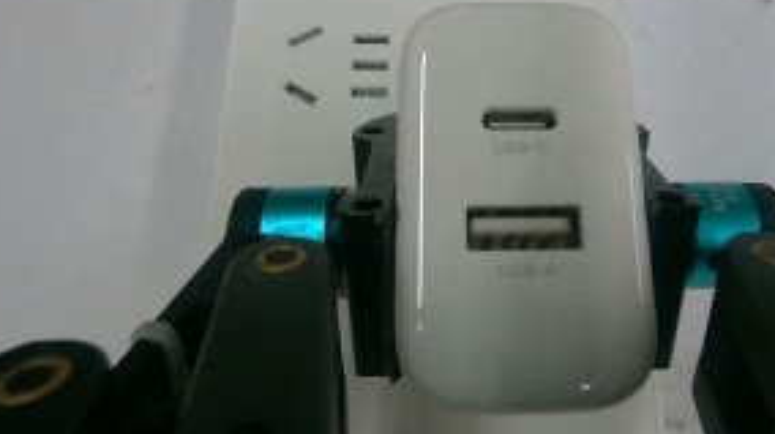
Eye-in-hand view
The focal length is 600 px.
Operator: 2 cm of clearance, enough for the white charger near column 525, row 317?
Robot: No
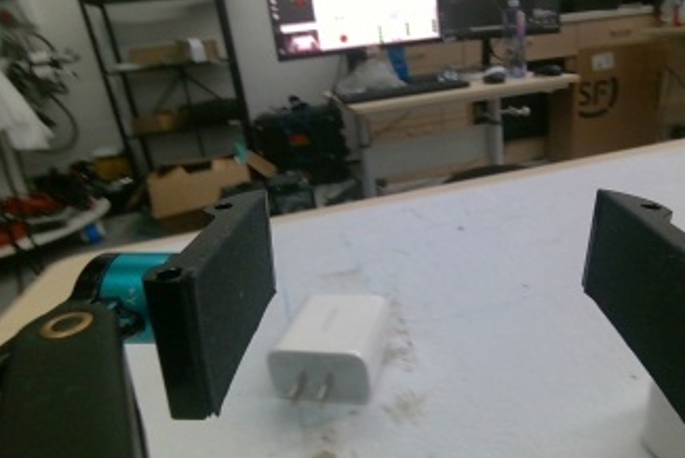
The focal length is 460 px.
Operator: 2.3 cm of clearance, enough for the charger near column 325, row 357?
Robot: No
